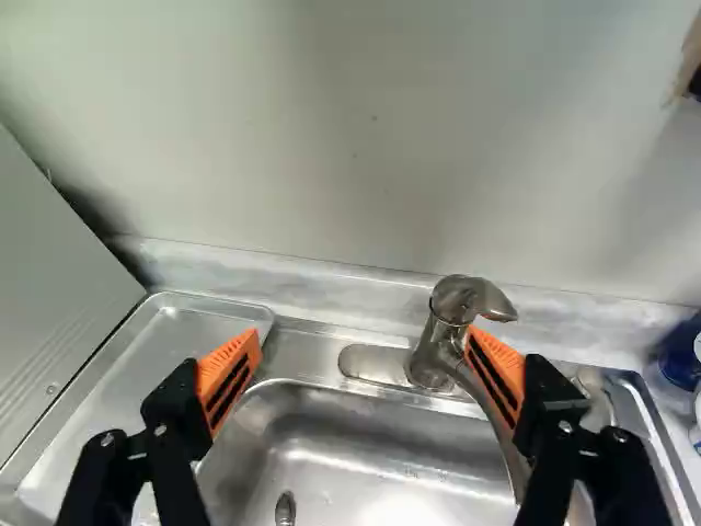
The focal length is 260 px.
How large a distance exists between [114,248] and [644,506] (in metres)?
0.65

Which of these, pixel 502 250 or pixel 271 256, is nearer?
pixel 502 250

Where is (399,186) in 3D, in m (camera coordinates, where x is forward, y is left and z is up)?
(0.302, -0.043, 0.101)

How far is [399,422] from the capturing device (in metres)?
0.39

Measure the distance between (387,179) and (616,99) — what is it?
0.21 m

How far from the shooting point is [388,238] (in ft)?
1.17

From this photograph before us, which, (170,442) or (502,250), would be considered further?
(502,250)

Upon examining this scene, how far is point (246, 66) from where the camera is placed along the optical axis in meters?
0.24

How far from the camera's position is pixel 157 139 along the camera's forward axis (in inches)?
12.35

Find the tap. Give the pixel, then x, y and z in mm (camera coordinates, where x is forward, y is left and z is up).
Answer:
(451, 311), at (252, -86, -36)

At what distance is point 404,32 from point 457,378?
0.30 m

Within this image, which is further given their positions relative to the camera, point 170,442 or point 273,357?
point 273,357

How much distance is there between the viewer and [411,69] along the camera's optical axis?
0.22 m

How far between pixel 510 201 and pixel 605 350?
0.973ft

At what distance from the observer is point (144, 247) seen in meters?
0.44

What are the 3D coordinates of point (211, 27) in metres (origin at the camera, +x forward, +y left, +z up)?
(0.227, 0.134, 0.220)

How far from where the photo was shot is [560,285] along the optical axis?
36.3 centimetres

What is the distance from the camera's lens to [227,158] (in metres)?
0.32
